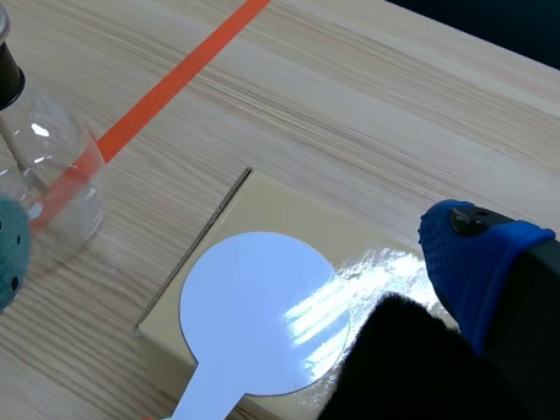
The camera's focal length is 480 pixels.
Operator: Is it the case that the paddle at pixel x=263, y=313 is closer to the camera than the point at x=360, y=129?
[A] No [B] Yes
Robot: B
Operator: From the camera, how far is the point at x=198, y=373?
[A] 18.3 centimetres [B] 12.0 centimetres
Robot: A
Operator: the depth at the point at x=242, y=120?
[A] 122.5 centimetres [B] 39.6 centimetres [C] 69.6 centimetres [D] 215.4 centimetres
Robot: B
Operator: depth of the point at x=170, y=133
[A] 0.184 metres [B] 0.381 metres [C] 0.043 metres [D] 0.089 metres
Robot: B
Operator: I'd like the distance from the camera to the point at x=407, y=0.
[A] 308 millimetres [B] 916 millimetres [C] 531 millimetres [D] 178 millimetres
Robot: C
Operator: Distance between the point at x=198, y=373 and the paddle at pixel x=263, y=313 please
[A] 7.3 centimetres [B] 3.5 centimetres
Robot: B
